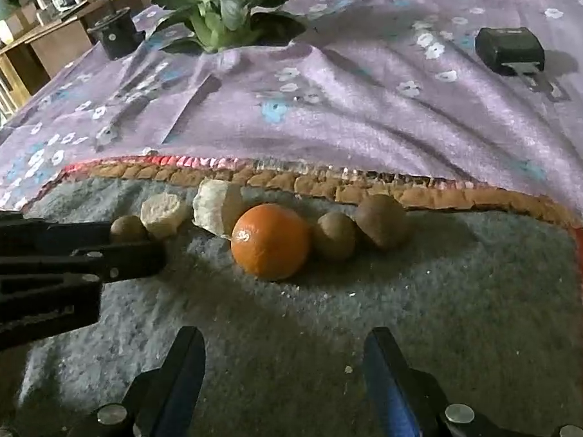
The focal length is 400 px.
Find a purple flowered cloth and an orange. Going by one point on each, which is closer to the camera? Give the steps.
Purple flowered cloth: pixel (383, 86), depth ≈ 26.8 cm
Orange: pixel (269, 237), depth ≈ 16.3 cm
Depths: 16.3 < 26.8
Closer to the camera: orange
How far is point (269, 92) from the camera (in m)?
0.301
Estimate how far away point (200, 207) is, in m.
0.193
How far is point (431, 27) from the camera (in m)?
0.327
